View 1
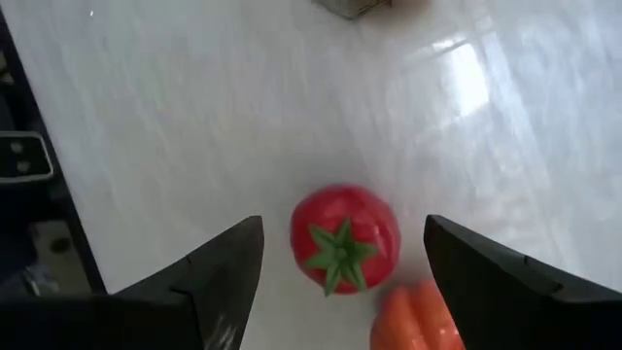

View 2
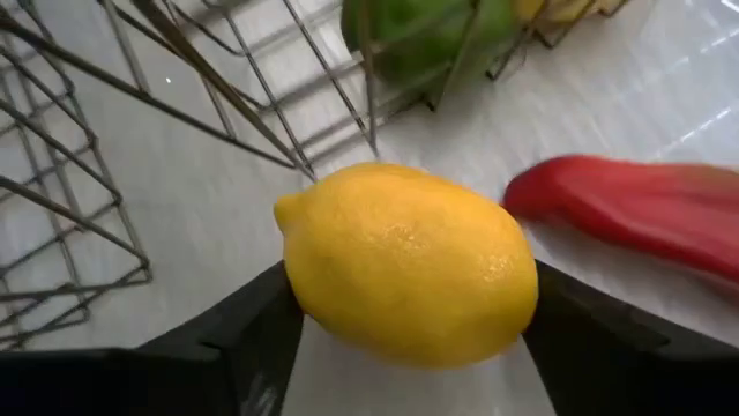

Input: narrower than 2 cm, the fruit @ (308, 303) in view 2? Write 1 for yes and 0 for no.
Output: 0
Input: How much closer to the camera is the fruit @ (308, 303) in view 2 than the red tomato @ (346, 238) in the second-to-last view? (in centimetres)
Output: 8.8 cm
